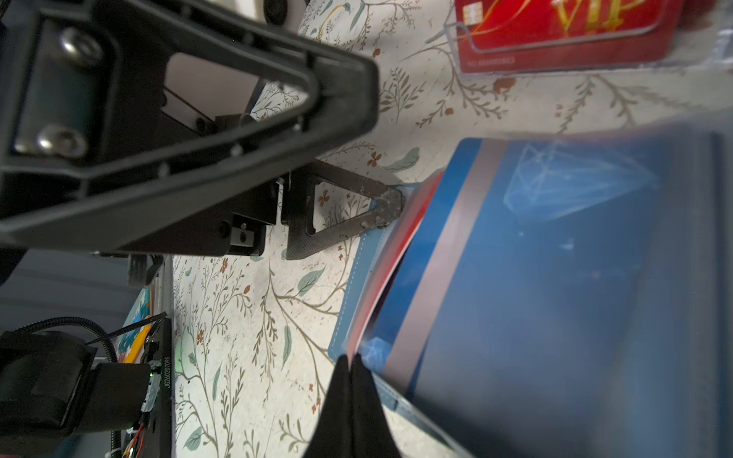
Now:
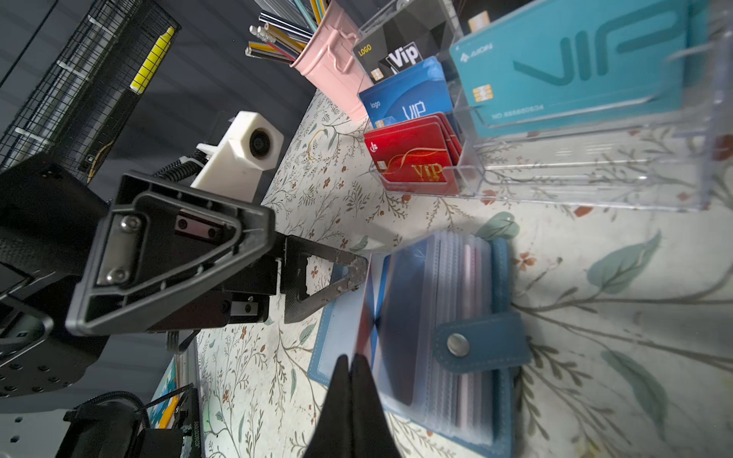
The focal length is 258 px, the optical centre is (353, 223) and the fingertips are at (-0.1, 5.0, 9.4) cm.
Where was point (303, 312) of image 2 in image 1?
[313, 248]
